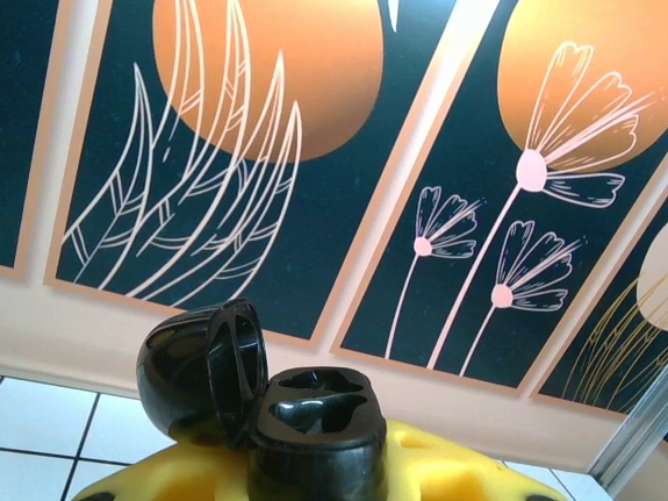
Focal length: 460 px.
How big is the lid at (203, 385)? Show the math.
Physical size ≈ 2.2 cm
Edge pixels: (194, 310), (210, 442)
Size in pixels = √((210 - 194)² + (442 - 310)²) = 133 px
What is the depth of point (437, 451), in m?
0.074
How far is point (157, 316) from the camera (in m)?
0.547
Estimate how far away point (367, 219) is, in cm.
54.6
